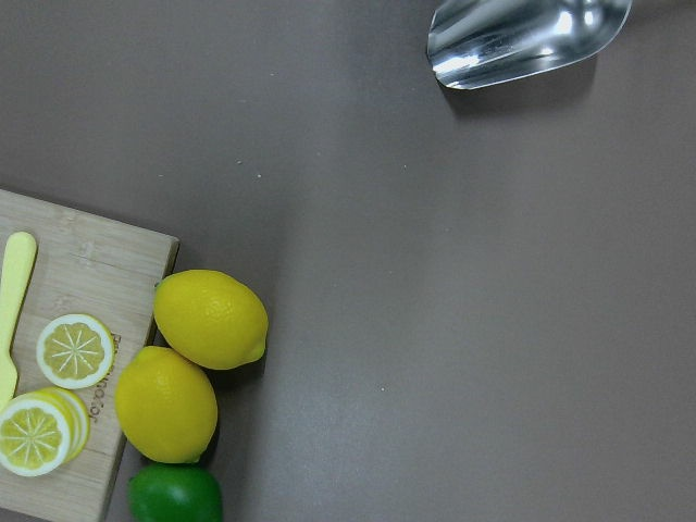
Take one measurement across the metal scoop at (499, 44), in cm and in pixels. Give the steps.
True size ≈ 13.3 cm
Edges: (427, 44), (607, 44)
Size in the image = 607 - 427 = 180 px
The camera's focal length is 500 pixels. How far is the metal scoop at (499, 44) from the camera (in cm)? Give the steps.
Depth = focal length · true size / size in the image = 500 · 13.3 / 180 = 36.9 cm
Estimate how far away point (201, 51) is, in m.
0.413
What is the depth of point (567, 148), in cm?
41.3
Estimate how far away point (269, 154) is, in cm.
41.2
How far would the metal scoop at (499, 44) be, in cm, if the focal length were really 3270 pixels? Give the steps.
Depth = focal length · true size / size in the image = 3270 · 13.3 / 180 = 241.6 cm
